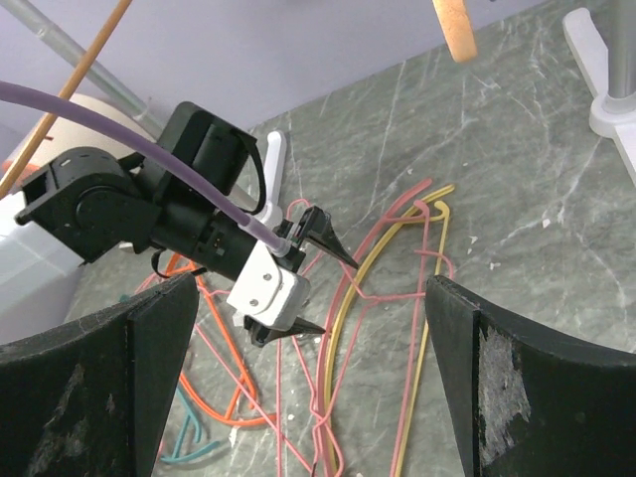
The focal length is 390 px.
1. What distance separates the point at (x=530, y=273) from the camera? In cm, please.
41.2 cm
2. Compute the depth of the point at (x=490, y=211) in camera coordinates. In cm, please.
46.9 cm
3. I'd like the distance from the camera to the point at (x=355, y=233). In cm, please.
55.4 cm
